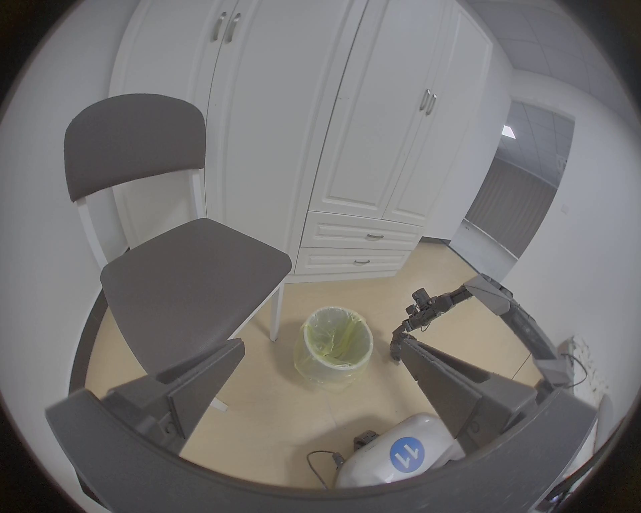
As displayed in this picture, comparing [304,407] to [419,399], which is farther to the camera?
[419,399]

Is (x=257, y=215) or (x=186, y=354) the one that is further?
(x=257, y=215)

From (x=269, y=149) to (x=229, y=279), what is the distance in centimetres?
44.6

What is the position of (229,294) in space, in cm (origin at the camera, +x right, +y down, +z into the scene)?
(-17.3, 7.0, 30.5)

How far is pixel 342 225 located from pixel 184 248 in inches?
25.14

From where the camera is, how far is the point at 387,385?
605mm

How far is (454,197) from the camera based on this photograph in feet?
5.545

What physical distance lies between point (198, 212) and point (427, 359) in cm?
65.6

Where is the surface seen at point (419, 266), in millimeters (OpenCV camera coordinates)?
(947, 88, 1517)

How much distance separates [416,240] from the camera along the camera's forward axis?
1.061 m

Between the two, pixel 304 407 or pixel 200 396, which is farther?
pixel 304 407

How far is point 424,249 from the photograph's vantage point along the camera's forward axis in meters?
1.905

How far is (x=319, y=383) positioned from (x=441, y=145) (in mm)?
1146

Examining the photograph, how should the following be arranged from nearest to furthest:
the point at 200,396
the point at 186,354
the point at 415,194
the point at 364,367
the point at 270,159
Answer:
the point at 200,396 → the point at 186,354 → the point at 364,367 → the point at 270,159 → the point at 415,194

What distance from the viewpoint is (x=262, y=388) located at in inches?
20.11

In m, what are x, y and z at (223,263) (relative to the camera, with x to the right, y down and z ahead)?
(-0.219, 0.014, 0.363)

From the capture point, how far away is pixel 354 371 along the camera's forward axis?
43.8cm

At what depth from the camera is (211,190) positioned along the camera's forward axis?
530 mm

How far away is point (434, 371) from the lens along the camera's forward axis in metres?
0.056

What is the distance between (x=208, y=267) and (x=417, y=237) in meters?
1.136

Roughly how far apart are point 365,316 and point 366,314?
20 millimetres

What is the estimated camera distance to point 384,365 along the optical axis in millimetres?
681

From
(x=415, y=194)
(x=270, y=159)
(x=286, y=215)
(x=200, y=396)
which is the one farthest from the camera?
(x=415, y=194)
